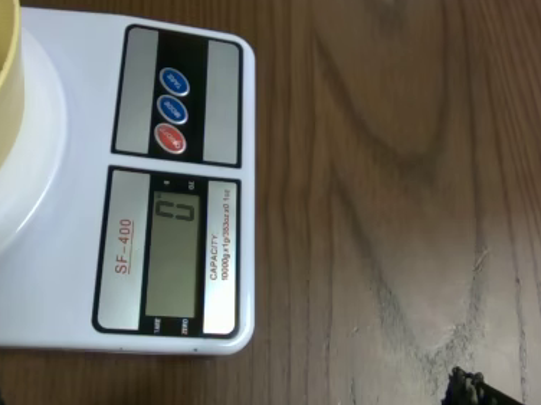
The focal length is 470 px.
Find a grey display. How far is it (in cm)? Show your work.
Position in the image: (176, 206)
Endpoints: (170, 317), (177, 193)
Size in the image = √((177 - 170)² + (317 - 193)²) = 124 px
Physical size ≈ 5.1 cm
Depth = focal length × physical size / size in the image = 470 × 5.1 / 124 = 19.3 cm
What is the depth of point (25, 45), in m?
0.192
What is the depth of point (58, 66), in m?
0.204
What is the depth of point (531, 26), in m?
0.271
